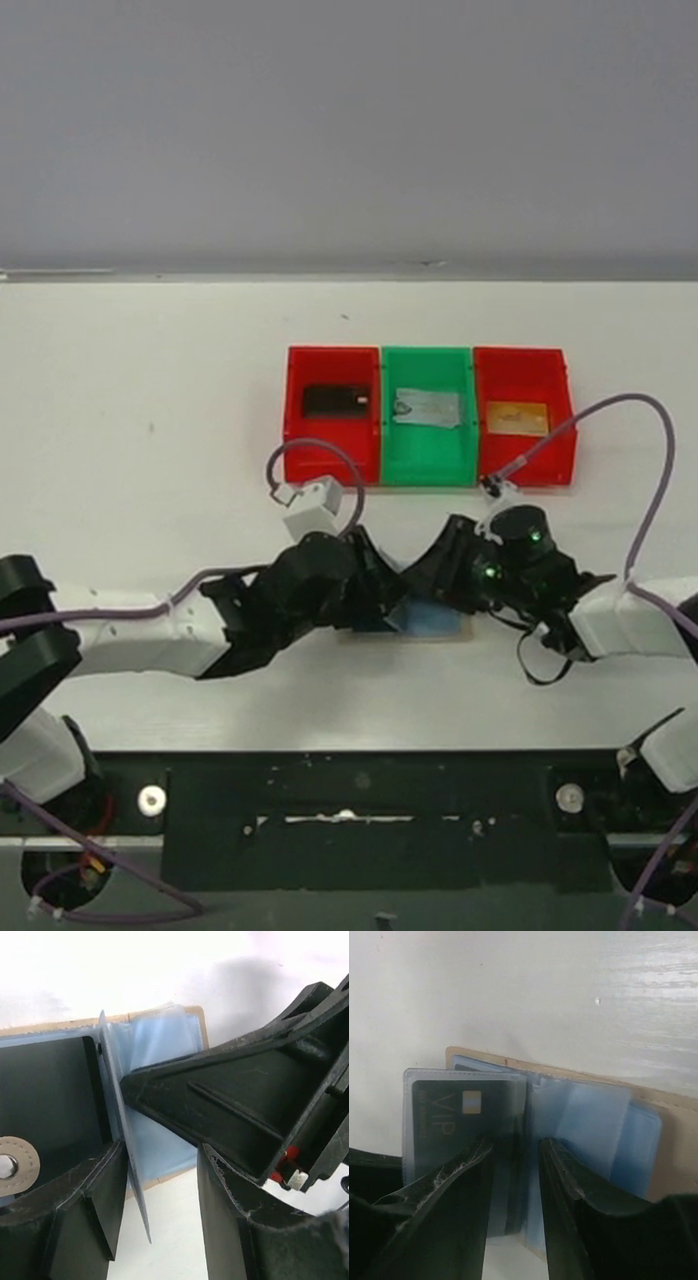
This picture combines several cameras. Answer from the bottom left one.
Q: How much reach is still needed along the approach axis to get level with the black credit card at (41, 1096) (centimetres)?
A: 2.3
Q: gripper has to go left to reach the black credit card at (41, 1096)?
A: yes
